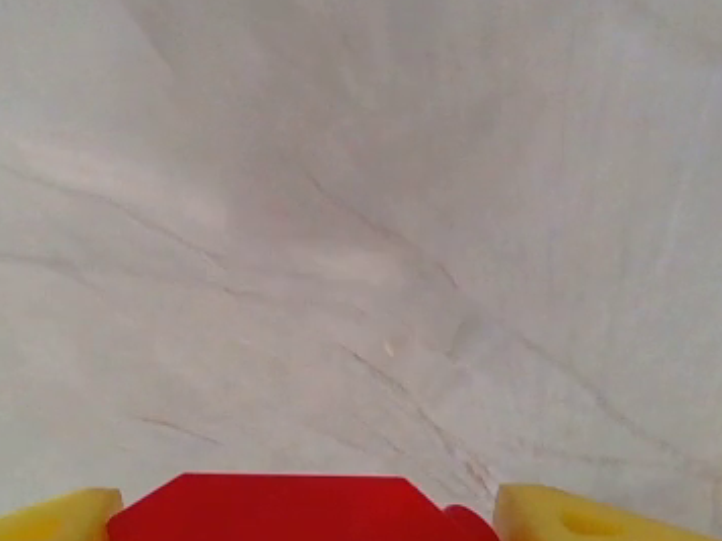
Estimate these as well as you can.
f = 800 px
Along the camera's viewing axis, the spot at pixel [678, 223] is 14 cm out.
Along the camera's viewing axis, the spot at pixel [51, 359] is 15 cm out.
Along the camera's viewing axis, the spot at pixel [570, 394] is 16 cm out.
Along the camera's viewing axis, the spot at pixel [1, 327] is 15 cm out.
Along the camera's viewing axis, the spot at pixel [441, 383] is 16 cm out.
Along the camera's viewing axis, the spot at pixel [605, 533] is 8 cm out.
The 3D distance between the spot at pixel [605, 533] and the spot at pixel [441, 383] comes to 8 cm.
